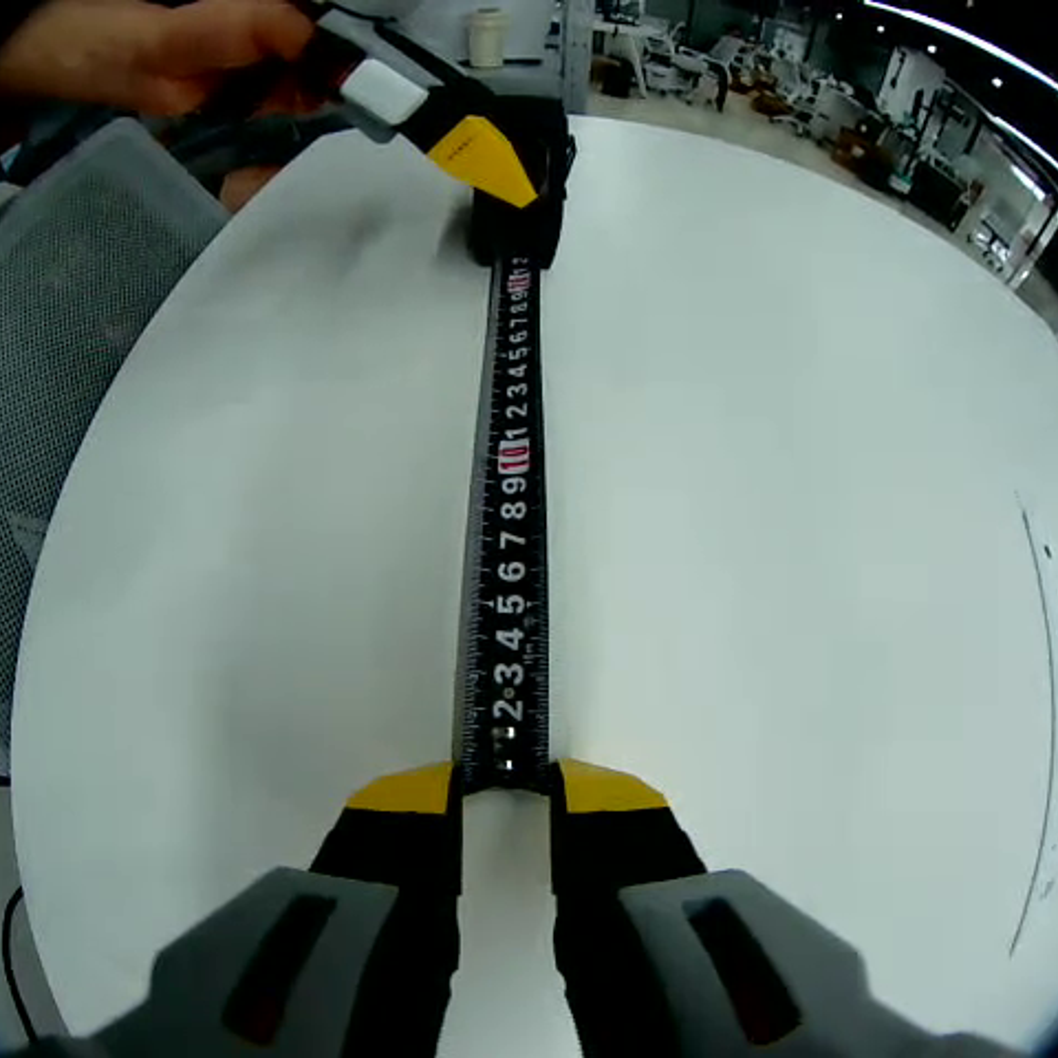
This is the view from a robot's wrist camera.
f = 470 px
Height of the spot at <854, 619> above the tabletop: 0 mm.
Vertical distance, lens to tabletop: 142 mm.
